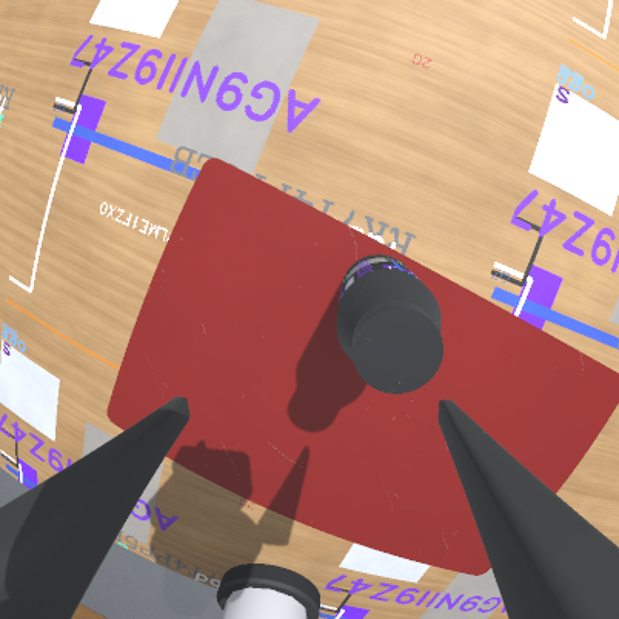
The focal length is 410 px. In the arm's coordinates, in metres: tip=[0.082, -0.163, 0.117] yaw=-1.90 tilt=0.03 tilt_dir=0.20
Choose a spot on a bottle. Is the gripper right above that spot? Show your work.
Bottle: pixel (391, 328)
Going straight down, the gripper lands at: (334, 299)
Gap right in the image: about 0.023 m
Gap up in the image: about 0.013 m, ignoring height (the point only appears below the landing spot because of the viewpoint)
Image right, in the arm's axes = (cos(yaw), sin(yaw)) = (cos(-1.90), sin(-1.90)) = (-0.323, -0.946)
Image up, in the arm's axes = (-sin(yaw), cos(yaw)) = (0.946, -0.323)
Move = gap right * image right + gap up * image up = 0.023 * (-0.323, -0.946) + 0.013 * (0.946, -0.323) = (0.005, -0.026) m
New position = tip + move = (0.082, -0.163) + (0.005, -0.026) = (0.087, -0.189) m
Length of the move = sqrt(0.005^2 + (-0.026)^2) = 0.026 m
Lined up (within 0.02 m)? 0.026 >= 0.02, so no
